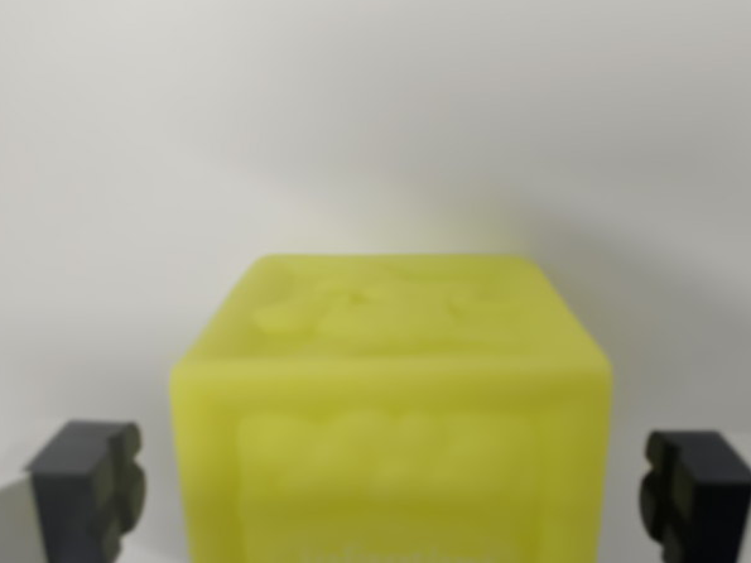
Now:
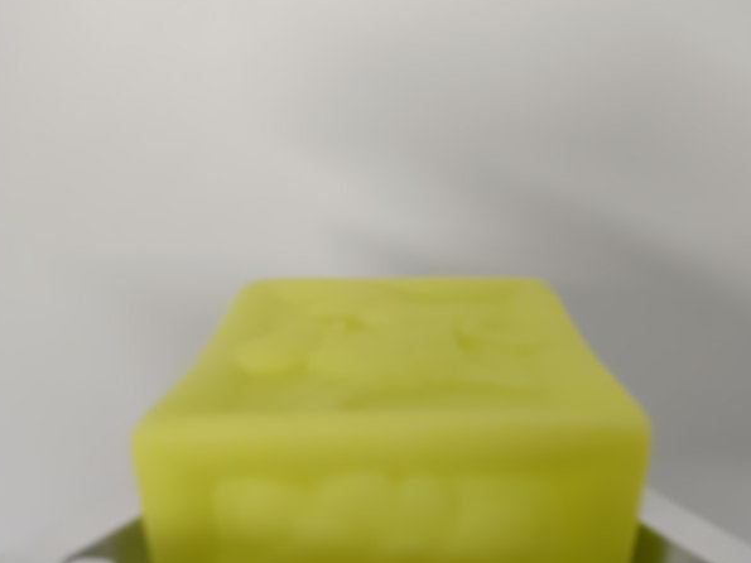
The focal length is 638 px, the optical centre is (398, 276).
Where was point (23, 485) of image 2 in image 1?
out of view
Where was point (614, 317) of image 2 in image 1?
[697, 395]
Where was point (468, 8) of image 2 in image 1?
out of view
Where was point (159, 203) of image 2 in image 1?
[68, 246]
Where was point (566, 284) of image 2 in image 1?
[633, 352]
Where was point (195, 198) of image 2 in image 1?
[118, 239]
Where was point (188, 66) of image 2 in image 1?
[102, 53]
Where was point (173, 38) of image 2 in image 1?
[78, 13]
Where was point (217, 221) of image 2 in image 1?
[151, 270]
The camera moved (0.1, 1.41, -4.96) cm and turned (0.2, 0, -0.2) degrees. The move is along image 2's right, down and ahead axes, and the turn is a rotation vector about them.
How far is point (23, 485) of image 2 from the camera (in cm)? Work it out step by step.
Same point in image 1: out of view, so can't triangulate
Depth ≈ 19.9 cm
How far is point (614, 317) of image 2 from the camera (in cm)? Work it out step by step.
Same point in image 1: (697, 395)
Lens distortion: small
With the camera's turn undone = (697, 395) rotated by (-0.2, 0, 0.2) degrees = (697, 398)
Shift in x = 697 - 614 = 83 px
Pixels from centre = 697 - 398 = 299 px
Depth = (focal length * move right - pixels from centre * move ahead) / shift = (638 * 0.1 - 299 * (-4.96)) / 83 = (63.8 - (-1483.04)) / 83 = 1546.84 / 83 = 18.6 cm
